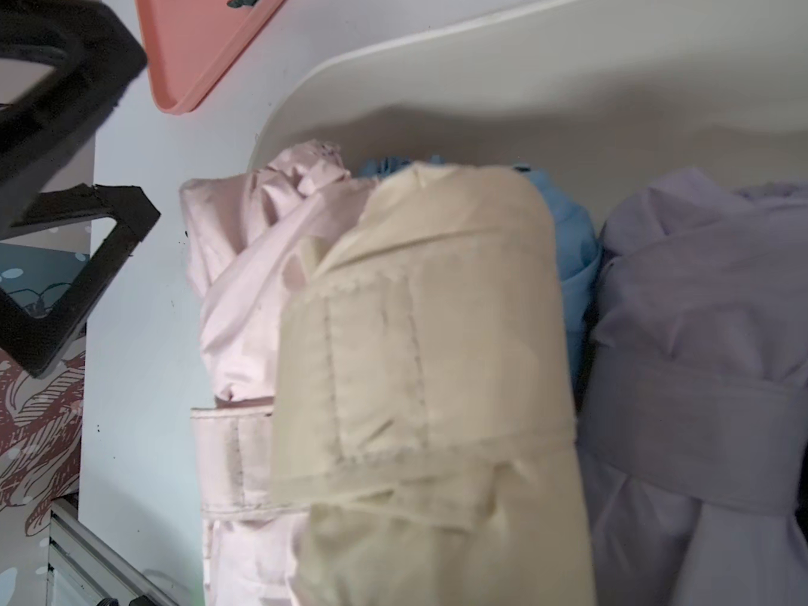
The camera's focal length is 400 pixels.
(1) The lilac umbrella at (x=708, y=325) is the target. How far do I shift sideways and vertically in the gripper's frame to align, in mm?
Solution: Right by 63 mm / up by 46 mm
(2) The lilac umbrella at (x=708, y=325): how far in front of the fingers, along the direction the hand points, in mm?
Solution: Around 26 mm
